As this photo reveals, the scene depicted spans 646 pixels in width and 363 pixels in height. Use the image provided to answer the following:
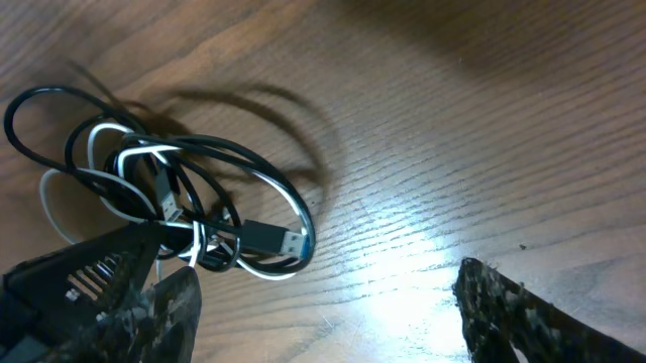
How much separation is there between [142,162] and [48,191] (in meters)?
0.110

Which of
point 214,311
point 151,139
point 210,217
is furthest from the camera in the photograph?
point 214,311

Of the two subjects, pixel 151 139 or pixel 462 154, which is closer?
pixel 462 154

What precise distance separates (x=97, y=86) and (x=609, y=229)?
318 mm

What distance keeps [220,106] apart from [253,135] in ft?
0.091

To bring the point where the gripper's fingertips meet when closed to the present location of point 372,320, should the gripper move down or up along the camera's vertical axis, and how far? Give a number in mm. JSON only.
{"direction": "down", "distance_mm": 58}

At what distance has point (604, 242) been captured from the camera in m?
0.163

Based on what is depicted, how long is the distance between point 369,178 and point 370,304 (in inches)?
3.33

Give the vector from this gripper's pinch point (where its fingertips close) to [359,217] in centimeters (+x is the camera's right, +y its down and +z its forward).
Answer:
(2.4, -1.2, 10.3)

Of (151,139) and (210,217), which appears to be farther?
(210,217)

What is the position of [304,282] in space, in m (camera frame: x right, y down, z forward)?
(-0.011, 0.070, 0.223)

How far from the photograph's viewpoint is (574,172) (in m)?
0.158

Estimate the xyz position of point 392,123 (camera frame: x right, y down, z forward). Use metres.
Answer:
(0.039, -0.030, 0.177)

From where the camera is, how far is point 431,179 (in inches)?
7.05

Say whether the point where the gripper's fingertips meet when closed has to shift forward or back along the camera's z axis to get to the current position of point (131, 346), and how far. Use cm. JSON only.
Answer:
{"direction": "back", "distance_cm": 2.5}

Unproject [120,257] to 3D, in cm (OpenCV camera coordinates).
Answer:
(-12.0, 4.7, 19.5)

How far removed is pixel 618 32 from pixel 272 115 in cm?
16.8

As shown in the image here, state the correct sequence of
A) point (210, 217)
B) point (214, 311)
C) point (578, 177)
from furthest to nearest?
point (214, 311), point (210, 217), point (578, 177)

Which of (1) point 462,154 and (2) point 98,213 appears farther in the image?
(2) point 98,213

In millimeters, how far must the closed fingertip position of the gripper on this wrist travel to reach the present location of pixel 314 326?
152

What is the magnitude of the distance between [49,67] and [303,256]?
22.6 centimetres

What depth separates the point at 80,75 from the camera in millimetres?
227

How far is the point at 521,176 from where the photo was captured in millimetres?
166

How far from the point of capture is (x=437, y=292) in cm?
19.7

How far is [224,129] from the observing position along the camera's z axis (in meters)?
0.207

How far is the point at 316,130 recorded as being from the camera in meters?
0.190

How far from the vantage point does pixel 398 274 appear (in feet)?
0.660
